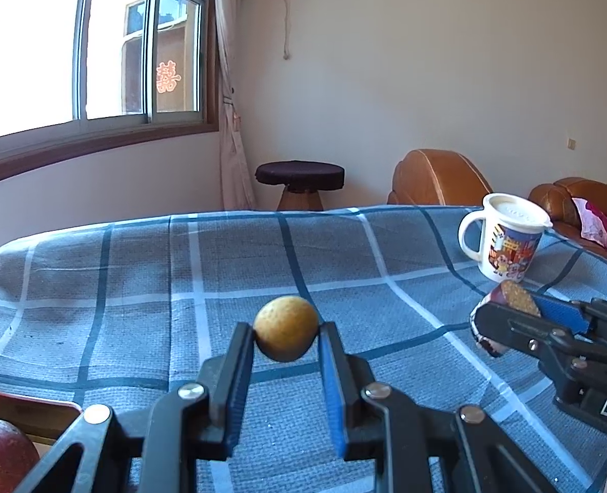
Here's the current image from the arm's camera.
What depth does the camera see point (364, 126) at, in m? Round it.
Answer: 2.27 metres, roughly.
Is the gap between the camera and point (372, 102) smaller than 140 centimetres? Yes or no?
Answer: no
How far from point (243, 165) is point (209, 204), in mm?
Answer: ~404 millimetres
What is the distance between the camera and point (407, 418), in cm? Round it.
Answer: That's 7 centimetres.
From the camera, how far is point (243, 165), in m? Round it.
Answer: 2.33 metres from the camera.
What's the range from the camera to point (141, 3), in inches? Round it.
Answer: Close to 47 inches.
